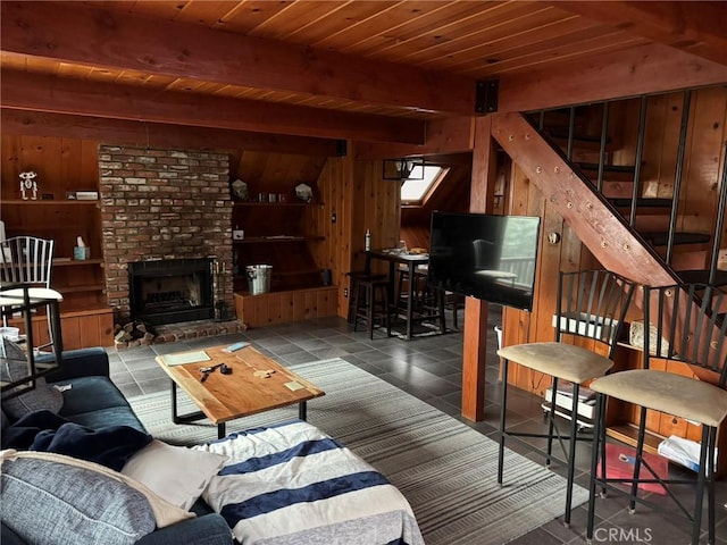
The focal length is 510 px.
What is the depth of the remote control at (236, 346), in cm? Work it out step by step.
Opposite edges: (224, 351), (248, 342)
True size parallel to the image plane ≈ 19.3 cm
Size in the image = sqrt((248 - 224)^2 + (351 - 342)^2) = 26 px
Distance from the camera = focal length * true size / size in the image = 510 * 19.3 / 26 = 378.6 cm
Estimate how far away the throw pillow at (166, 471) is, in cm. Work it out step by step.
Opposite edges: (137, 452), (202, 494)
True size parallel to the image plane ≈ 27.0 cm
Size in the image = sqrt((202 - 137)^2 + (494 - 452)^2) = 77 px
Distance from the camera = focal length * true size / size in the image = 510 * 27.0 / 77 = 178.8 cm
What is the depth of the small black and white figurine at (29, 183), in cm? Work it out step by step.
Opposite edges: (29, 170), (30, 199)
True size parallel to the image plane ≈ 29.7 cm
Size in the image = sqrt((30 - 29)^2 + (199 - 170)^2) = 29 px
Distance from the camera = focal length * true size / size in the image = 510 * 29.7 / 29 = 522.3 cm
